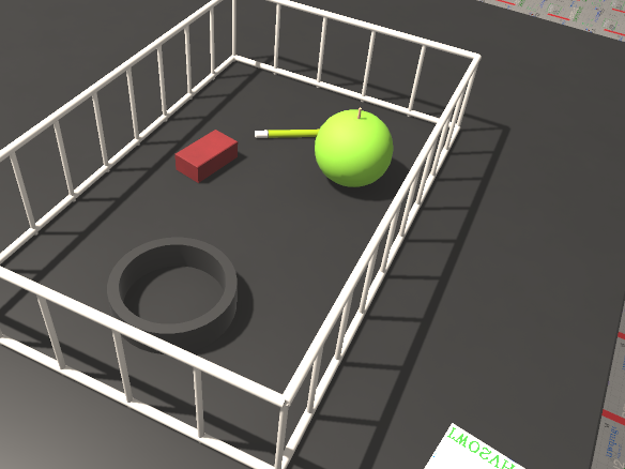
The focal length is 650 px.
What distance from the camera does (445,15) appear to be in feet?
2.871

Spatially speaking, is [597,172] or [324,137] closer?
[324,137]

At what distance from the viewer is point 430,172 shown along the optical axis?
2.020ft

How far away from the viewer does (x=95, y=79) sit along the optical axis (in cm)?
69.1

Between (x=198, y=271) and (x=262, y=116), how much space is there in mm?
223

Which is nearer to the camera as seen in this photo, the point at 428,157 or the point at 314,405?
the point at 314,405

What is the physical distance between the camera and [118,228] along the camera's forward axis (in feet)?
1.757

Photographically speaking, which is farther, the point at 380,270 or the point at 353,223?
the point at 353,223

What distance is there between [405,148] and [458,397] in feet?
0.929

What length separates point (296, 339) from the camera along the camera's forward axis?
0.471 m

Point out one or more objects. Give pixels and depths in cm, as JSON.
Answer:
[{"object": "block", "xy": [206, 155], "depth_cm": 58.4}]

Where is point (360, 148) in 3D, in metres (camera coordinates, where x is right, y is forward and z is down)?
(0.041, 0.553, -0.073)

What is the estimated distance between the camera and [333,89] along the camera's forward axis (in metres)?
0.709

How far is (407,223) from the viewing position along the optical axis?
56.0 cm

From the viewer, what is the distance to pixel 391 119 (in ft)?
2.248

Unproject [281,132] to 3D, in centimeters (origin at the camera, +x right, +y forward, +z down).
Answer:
(-3.0, 64.0, -10.1)

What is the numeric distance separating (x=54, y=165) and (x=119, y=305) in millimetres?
203

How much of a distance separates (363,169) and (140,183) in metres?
0.198
